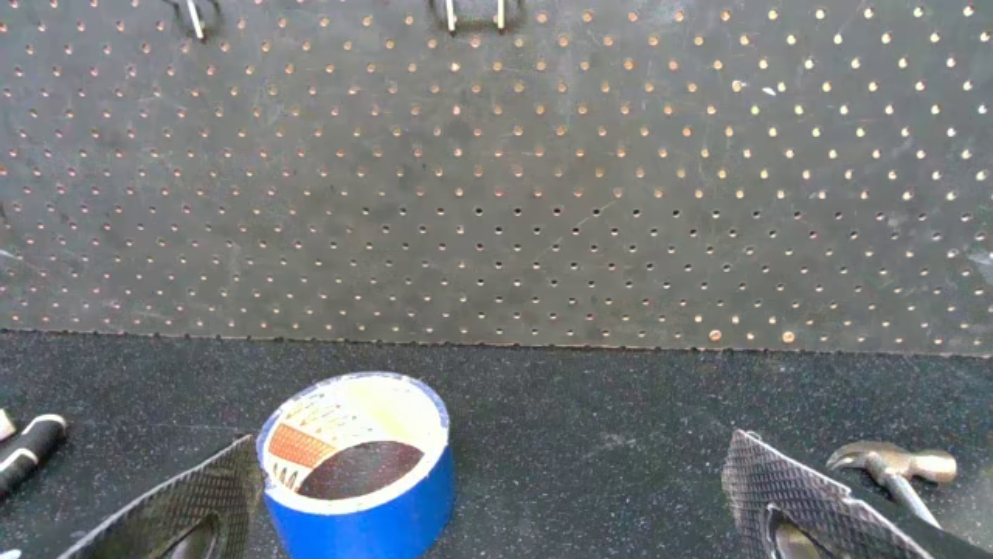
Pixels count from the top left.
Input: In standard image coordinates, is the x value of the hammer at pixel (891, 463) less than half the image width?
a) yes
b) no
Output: b
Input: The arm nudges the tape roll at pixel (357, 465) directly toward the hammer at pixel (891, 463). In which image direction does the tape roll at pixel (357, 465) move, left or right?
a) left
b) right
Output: b
